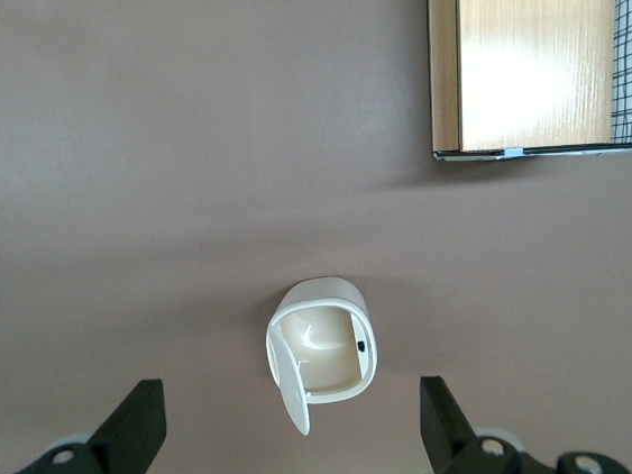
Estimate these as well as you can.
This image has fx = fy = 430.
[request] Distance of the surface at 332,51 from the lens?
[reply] 59.0cm
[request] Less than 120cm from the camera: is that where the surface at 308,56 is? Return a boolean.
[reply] true
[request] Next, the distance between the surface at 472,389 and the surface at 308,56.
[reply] 55.3cm
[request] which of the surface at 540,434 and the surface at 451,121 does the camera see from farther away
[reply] the surface at 540,434
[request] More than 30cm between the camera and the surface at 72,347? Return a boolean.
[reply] true
